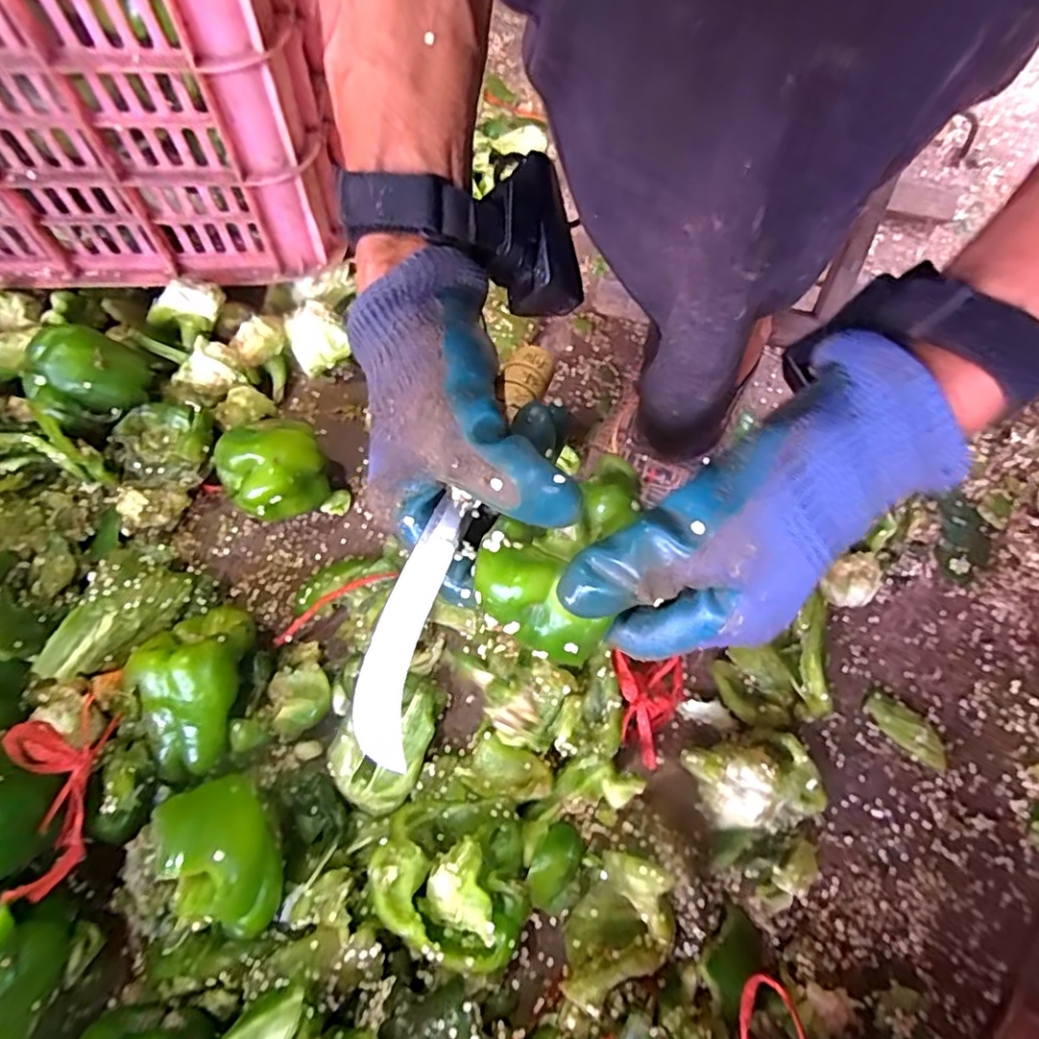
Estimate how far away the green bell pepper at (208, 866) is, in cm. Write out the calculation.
Endpoints: (235, 775), (236, 937)
True size: about 8.8 cm
Apparent size = sqrt((236 - 235)^2 + (937 - 775)^2) = 162 px
Focal length: about 630 px
Depth = focal length * true size / apparent size = 630 * 8.8 / 162 = 34.2 cm
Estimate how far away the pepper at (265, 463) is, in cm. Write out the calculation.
Endpoints: (211, 462), (327, 462)
True size: about 8.5 cm
Apparent size = 327 - 211 = 116 px
Depth = focal length * true size / apparent size = 630 * 8.5 / 116 = 46.2 cm
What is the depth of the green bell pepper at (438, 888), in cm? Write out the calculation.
Endpoints: (465, 800), (465, 974)
True size: about 9.7 cm
Apparent size = 974 - 800 = 174 px
Depth = focal length * true size / apparent size = 630 * 9.7 / 174 = 35.1 cm
